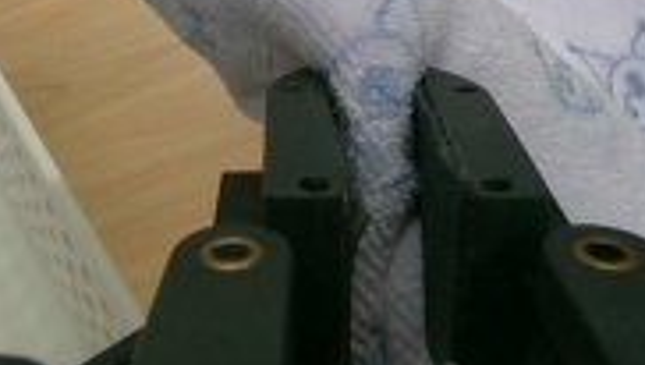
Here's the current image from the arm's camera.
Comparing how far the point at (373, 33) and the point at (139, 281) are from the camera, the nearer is the point at (373, 33).
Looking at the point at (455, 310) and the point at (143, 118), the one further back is the point at (143, 118).
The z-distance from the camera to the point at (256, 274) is 68mm.
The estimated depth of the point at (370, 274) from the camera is 98mm.
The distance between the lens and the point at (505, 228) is 79mm.
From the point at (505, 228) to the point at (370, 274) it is 24mm.
